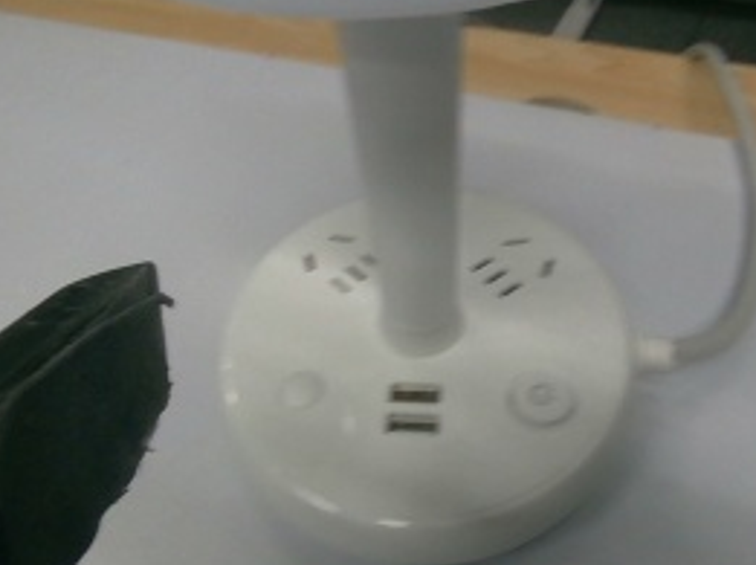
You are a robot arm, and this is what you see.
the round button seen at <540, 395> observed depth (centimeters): 16.1
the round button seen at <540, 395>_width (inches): 0.6
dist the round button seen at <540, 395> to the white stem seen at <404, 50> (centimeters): 9.5
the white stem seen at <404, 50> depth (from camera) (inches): 4.3
